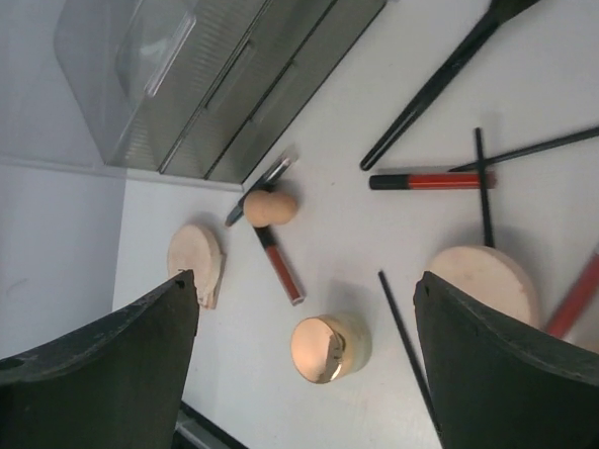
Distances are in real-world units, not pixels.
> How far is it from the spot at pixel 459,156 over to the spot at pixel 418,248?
roughly 79 mm
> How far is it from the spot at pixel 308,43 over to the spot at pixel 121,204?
roughly 500 mm
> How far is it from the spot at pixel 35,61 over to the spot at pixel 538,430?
roughly 746 mm
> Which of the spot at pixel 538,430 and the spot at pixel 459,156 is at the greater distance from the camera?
The spot at pixel 459,156 is the more distant one.
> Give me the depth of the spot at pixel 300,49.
Around 386 mm.
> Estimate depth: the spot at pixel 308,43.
I'd say 384 mm.
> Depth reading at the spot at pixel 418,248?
I'd say 353 mm.
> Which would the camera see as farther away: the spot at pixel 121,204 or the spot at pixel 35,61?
My answer is the spot at pixel 121,204.
